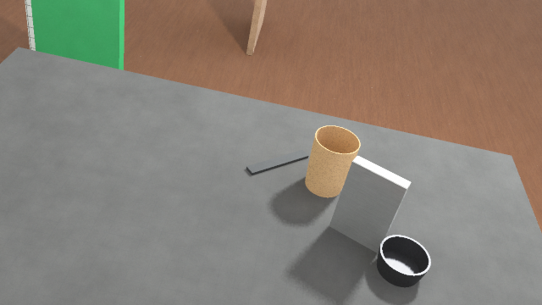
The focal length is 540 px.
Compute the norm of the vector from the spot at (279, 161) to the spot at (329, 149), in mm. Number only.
69
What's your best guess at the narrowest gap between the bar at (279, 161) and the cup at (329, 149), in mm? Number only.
27
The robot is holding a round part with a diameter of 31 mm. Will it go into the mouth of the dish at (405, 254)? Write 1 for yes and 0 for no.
1
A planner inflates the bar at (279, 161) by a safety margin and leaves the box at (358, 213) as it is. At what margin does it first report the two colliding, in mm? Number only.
108
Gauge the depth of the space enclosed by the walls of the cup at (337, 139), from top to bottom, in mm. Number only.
72
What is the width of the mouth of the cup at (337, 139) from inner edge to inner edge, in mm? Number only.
54
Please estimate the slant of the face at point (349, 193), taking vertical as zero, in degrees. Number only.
0
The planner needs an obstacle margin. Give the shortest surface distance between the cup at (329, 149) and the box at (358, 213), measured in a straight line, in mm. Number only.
35
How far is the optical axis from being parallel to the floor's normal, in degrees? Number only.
52
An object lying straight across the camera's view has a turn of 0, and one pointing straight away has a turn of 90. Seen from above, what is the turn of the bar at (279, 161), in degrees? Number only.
34
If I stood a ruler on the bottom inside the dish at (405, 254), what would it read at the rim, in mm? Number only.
22
